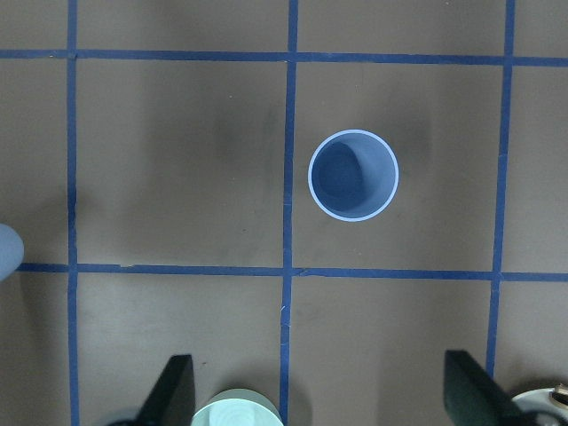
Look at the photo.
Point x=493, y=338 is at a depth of 471 mm.
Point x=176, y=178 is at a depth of 460 mm.
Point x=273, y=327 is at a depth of 472 mm.
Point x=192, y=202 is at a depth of 462 mm.
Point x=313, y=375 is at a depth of 476 mm.
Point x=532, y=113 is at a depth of 450 mm.
